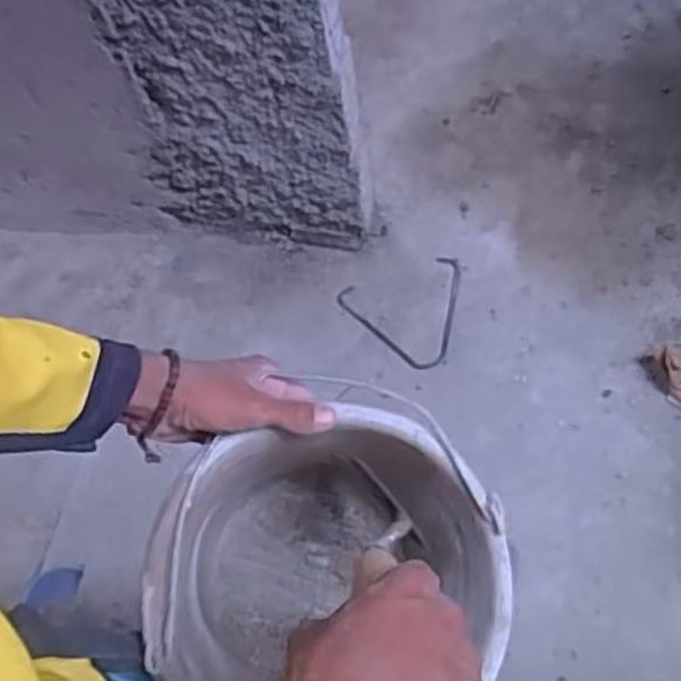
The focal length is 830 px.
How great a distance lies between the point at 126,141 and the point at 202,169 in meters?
0.129

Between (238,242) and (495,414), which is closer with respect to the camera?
(495,414)

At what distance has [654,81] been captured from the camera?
161.3 cm

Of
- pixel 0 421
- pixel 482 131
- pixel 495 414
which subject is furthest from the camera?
pixel 482 131

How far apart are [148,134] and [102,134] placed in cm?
8.0

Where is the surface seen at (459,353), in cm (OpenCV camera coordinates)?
(20.4, 2.2, 140.1)

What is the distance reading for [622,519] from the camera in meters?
1.217

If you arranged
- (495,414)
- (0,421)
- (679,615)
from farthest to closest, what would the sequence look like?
1. (495,414)
2. (679,615)
3. (0,421)

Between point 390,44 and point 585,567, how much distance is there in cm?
117.2

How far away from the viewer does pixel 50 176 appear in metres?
1.504

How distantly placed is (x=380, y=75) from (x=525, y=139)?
361mm

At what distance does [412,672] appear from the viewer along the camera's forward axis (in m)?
0.350

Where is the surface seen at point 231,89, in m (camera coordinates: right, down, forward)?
(-0.163, -0.380, 1.260)

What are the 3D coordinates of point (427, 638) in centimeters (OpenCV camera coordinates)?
(3.9, 13.1, 36.6)

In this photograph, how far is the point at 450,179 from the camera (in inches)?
62.81

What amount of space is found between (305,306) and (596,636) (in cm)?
72.2

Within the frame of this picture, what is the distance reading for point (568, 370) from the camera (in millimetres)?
1343

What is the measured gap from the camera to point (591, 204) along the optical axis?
4.884ft

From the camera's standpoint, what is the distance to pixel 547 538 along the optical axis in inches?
48.46

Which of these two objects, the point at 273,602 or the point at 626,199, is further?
the point at 626,199

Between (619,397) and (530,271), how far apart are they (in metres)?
0.279

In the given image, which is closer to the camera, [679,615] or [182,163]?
[679,615]

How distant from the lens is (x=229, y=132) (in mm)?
1339
